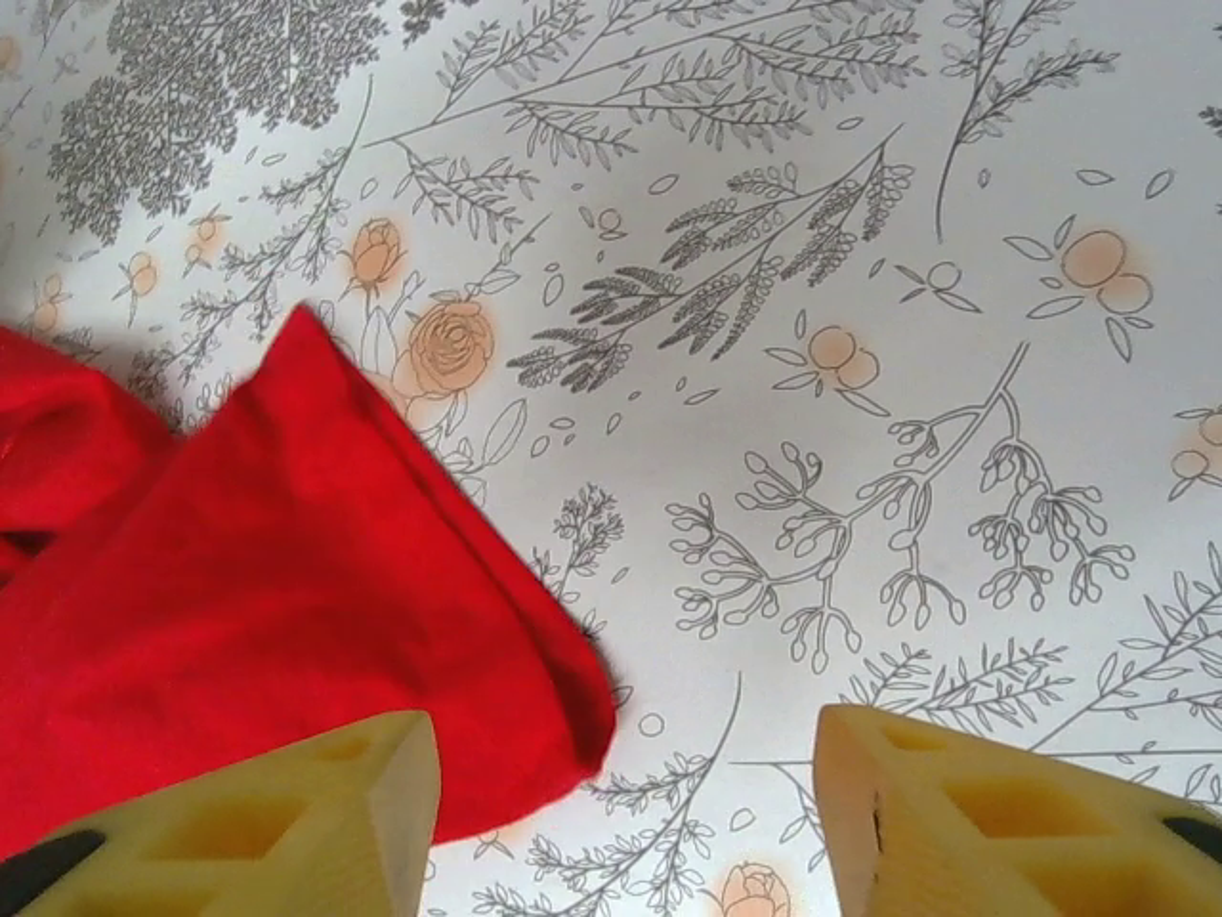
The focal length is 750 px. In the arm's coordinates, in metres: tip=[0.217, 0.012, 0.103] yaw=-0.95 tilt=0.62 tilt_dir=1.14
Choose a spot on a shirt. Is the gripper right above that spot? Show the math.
Shirt: at (325, 574)
Spot straight below the gripper: (751, 636)
Gap right in the picture ~ -0.116 m
Gap up in the picture ~ 0.015 m
Picture right, in the arm's axes = (cos(yaw), sin(yaw)) = (cos(-0.95), sin(-0.95)) = (0.582, -0.813)
Picture up, in the arm's axes = (-sin(yaw), cos(yaw)) = (0.813, 0.582)
Move = gap right * picture right + gap up * picture up = -0.116 * (0.582, -0.813) + 0.015 * (0.813, 0.582) = (-0.055, 0.103) m
Goal = tip + move = (0.217, 0.012) + (-0.055, 0.103) = (0.162, 0.115) m
Distance to move = sqrt((-0.055)**2 + 0.103**2) = 0.117 m
Lined up (within 0.02 m)? 0.117 >= 0.02, so no
